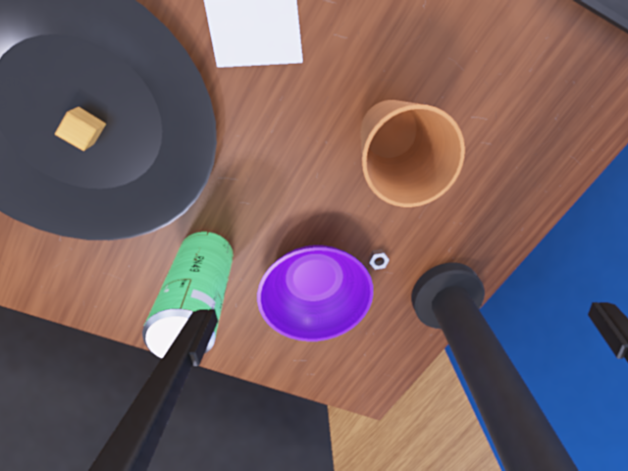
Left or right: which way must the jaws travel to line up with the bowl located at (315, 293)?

left

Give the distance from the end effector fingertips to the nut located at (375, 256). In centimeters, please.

34.2 cm

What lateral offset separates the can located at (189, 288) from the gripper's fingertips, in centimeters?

left: 15.3 cm

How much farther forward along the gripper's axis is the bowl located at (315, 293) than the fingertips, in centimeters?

28.1 cm

